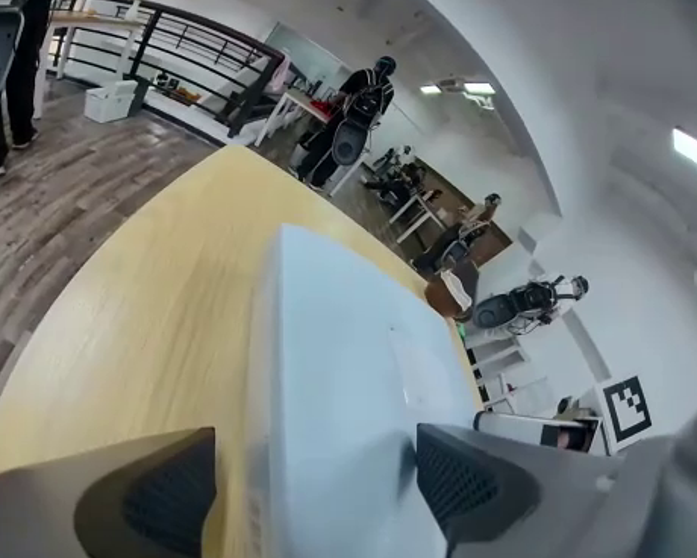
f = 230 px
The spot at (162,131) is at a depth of 1.485 m.
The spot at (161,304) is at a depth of 0.119 m.
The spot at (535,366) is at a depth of 2.264 m.
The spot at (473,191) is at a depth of 4.422 m.
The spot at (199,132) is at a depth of 1.778 m.
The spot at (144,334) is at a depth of 0.100 m.
